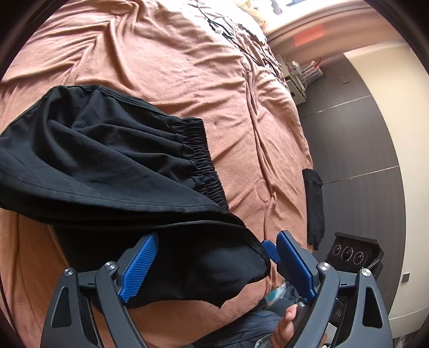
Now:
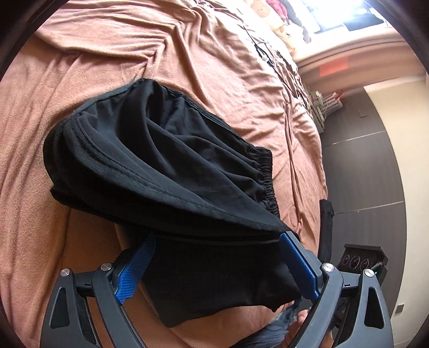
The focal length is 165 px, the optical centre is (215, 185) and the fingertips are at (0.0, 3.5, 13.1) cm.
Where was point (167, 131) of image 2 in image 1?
[70, 128]
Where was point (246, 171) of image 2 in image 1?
[163, 147]
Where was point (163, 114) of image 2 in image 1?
[78, 112]
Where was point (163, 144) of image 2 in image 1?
[66, 140]
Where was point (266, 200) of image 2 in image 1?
[197, 176]
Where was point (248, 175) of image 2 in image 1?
[166, 150]
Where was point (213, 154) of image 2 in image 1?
[117, 137]
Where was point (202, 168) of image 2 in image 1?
[99, 154]
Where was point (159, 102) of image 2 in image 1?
[71, 102]
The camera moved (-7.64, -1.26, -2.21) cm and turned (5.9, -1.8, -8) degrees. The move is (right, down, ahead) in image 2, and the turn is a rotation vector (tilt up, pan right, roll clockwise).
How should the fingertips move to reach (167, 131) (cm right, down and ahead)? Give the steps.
Match in image 1: (70, 128)
Lens distortion: too large to triangulate
Estimated depth ≈ 12.5 cm
Right of the camera ≈ -3.9 cm
Down from the camera ≈ -4.3 cm
Offset = (right, down, depth) - fingertips = (-3.9, -4.3, 12.5) - (0.0, 3.5, 13.1) = (-3.9, -7.8, -0.6) cm
Between the fingers? no
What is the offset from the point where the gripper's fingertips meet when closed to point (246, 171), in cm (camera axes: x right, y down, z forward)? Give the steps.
Match in image 1: (163, 147)
Lens distortion: small
Without the rotation = (163, 147) rotated by (-5.9, 1.8, 8) degrees = (174, 158)
Shift in x = 174 - 246 = -72 px
Pixels from centre = 174 - 215 = -41 px
Depth = (focal length * move right - pixels from centre * move ahead) / shift = (165 * (-7.64) - (-41) * (-2.21)) / (-72) = (-1260.6 - 90.61) / (-72) = -1351.21 / (-72) = 18.8 cm
Right of the camera = (x - centre x) * depth / focal length = (246 - 215) * 18.8 / 165 = 3.5 cm
Down from the camera = (y - centre y) * depth / focal length = (171 - 185) * 18.8 / 165 = -1.6 cm
Offset = (right, down, depth) - fingertips = (3.5, -1.6, 18.8) - (0.0, 3.5, 13.1) = (3.5, -5.1, 5.7) cm
Between the fingers? no
